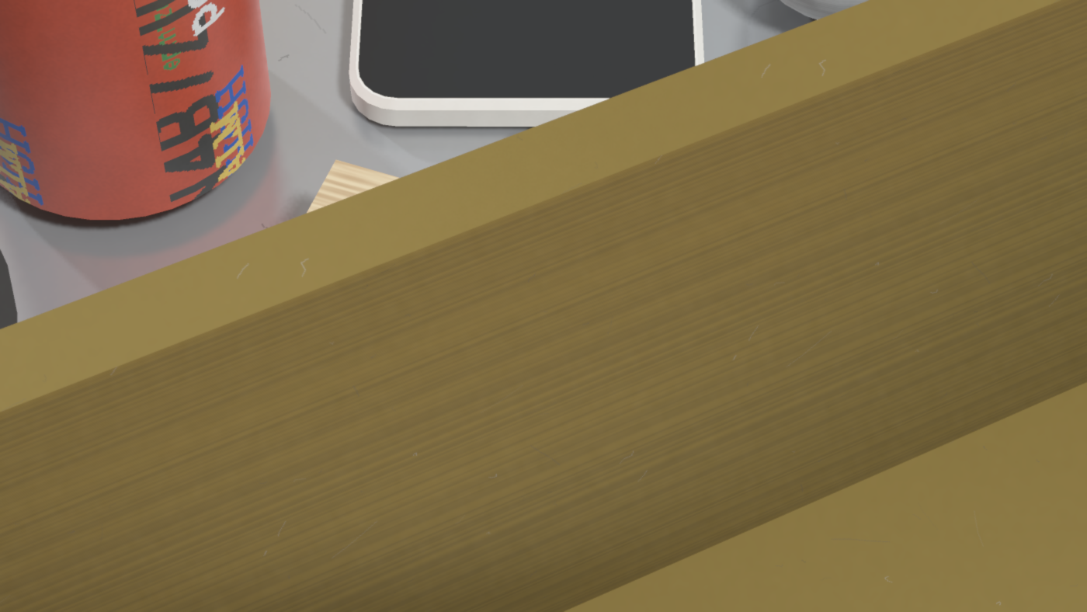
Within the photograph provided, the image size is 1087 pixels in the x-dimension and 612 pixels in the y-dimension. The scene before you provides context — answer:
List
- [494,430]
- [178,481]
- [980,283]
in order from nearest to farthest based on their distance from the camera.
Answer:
[178,481] → [494,430] → [980,283]

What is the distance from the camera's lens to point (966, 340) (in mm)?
446

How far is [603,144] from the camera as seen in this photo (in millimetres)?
363

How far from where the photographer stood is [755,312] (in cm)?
40.6

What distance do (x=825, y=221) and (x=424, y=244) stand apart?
75mm

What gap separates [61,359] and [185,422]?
0.023m

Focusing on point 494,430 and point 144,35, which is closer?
point 494,430

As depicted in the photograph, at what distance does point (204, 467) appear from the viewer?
36.6 cm

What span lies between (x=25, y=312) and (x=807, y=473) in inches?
6.18

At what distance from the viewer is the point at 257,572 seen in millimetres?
394

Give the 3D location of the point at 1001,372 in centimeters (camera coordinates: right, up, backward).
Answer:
(8.4, -1.2, -46.2)

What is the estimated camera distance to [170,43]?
0.469 m

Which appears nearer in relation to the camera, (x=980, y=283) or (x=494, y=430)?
(x=494, y=430)

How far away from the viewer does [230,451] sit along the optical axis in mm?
366

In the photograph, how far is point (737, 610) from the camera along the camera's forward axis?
45.1 cm

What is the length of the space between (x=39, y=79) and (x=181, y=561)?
12.6cm

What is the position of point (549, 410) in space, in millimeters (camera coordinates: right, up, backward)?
(1, -16, -399)

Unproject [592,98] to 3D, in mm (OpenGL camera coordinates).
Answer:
(10, 43, -518)

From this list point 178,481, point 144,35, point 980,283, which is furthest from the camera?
point 144,35

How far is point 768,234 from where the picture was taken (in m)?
0.391

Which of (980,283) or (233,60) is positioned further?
(233,60)

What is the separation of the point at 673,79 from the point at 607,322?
4.1cm

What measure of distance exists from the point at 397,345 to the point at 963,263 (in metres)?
0.110
